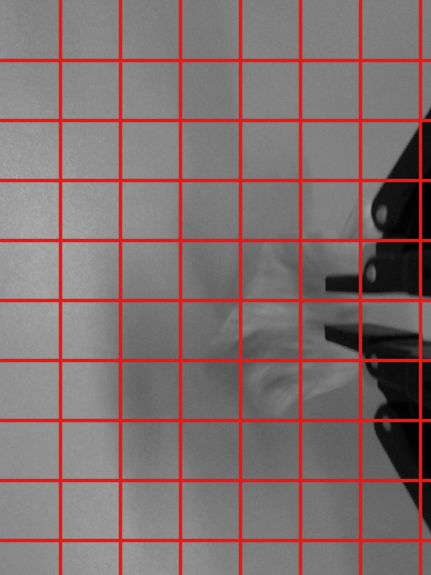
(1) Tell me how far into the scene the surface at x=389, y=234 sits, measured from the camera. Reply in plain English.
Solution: It's 114mm away.
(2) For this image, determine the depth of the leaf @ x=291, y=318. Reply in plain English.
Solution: Close to 168mm.
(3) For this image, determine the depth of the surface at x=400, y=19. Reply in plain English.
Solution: Maybe 315mm.
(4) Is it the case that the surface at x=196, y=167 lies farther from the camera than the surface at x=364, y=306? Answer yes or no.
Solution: yes
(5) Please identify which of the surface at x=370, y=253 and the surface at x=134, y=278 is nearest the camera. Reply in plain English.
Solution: It's the surface at x=370, y=253.
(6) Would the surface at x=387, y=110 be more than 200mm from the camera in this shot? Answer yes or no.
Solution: yes
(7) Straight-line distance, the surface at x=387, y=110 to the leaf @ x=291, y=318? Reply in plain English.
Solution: 250mm or so.
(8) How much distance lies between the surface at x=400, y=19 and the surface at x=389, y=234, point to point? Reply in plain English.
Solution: Approximately 322mm.
